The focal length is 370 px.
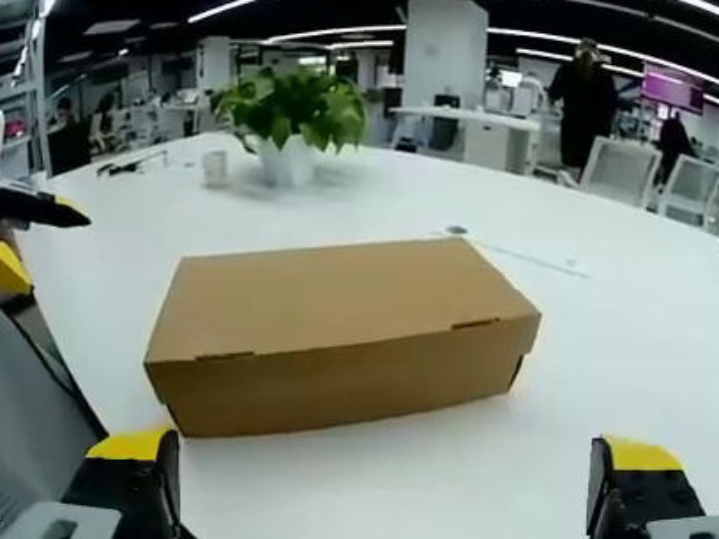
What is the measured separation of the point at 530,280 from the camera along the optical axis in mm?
501

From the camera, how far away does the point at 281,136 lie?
725mm

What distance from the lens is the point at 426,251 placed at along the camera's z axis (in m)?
0.36

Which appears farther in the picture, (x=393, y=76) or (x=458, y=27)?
(x=393, y=76)

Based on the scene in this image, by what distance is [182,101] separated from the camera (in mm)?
5401

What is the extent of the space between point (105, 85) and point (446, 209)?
22.186 ft

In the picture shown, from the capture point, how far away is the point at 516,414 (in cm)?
29.0

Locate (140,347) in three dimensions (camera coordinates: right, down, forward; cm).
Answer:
(-24.2, 8.6, 35.6)

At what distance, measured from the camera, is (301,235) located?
616 mm

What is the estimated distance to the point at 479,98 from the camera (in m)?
5.23

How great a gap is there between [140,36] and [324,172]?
21.491 ft

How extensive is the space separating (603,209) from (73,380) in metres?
1.14

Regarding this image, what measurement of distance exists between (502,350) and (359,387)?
11.7cm

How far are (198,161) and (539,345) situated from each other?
1.20 meters

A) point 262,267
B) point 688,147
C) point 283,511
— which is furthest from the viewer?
point 688,147

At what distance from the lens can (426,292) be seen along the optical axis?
0.30 meters

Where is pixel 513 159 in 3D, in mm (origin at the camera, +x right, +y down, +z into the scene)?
(1418, -1017, 3162)

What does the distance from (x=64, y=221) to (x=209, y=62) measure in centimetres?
678.2

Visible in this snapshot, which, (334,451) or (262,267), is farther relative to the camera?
(262,267)

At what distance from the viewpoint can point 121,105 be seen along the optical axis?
5059 millimetres

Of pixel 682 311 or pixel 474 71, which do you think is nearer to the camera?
pixel 682 311

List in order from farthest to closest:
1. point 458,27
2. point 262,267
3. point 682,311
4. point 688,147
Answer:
point 458,27, point 688,147, point 682,311, point 262,267

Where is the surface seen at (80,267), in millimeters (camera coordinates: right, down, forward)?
(-473, -1, 504)
